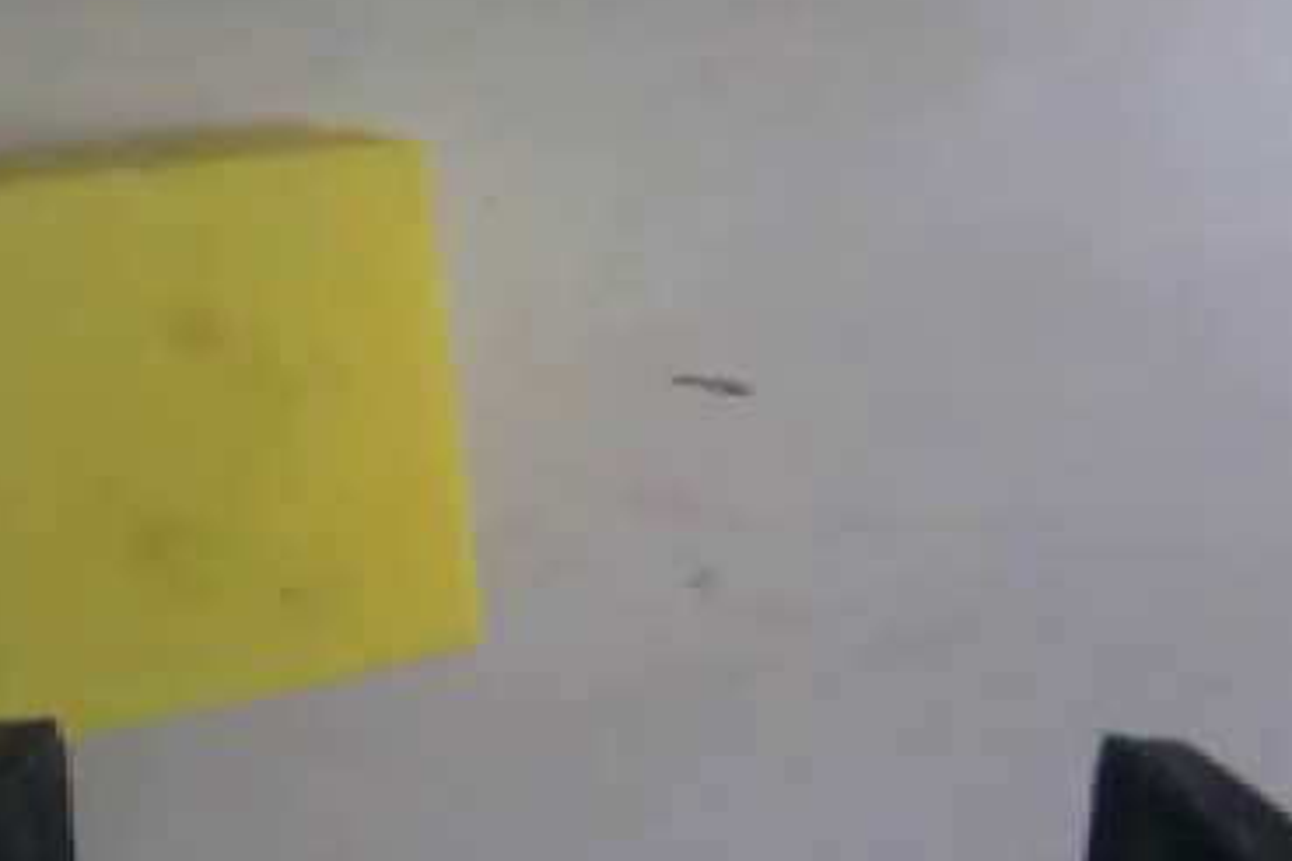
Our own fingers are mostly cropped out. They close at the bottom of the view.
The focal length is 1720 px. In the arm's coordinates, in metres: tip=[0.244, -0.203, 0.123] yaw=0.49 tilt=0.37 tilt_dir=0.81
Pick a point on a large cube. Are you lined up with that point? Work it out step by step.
Large cube: at (155, 372)
Spot straight below the gripper: (354, 532)
Gap right in the image ≈ -0.020 m
Gap up in the image ≈ 0.018 m
Image right, in the arm's axes = (cos(yaw), sin(yaw)) = (cos(0.49), sin(0.49)) = (0.882, 0.471)
Image up, in the arm's axes = (-sin(yaw), cos(yaw)) = (-0.471, 0.882)
Move = gap right * image right + gap up * image up = -0.020 * (0.882, 0.471) + 0.018 * (-0.471, 0.882) = (-0.026, 0.006) m
Goal = tip + move = (0.244, -0.203) + (-0.026, 0.006) = (0.218, -0.197) m
Distance to move = sqrt((-0.026)^2 + 0.006^2) = 0.027 m
Lined up (within 0.02 m)? 0.027 >= 0.02, so no
